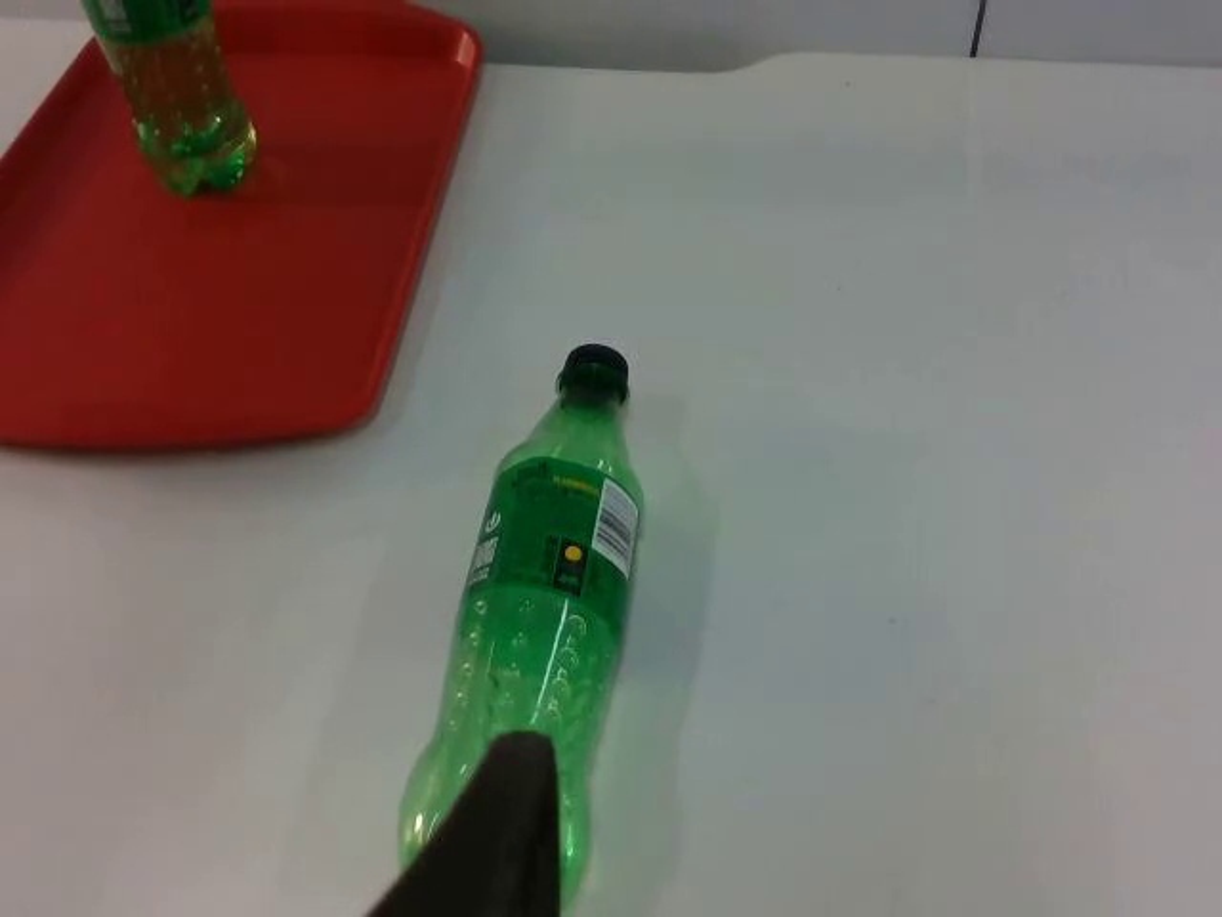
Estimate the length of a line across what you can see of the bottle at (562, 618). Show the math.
Physical size ≈ 5.8 cm
Opposite edges: (464, 596), (622, 632)
Size in the image = √((622 - 464)² + (632 - 596)²) = 162 px
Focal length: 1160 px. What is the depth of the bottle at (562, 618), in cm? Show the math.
Depth = focal length · physical size / size in the image = 1160 · 5.8 / 162 = 41.5 cm
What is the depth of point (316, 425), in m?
0.530
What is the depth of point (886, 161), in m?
0.653
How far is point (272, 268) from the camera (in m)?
0.612
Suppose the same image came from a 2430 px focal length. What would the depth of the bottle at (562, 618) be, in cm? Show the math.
Depth = focal length · physical size / size in the image = 2430 · 5.8 / 162 = 87.0 cm
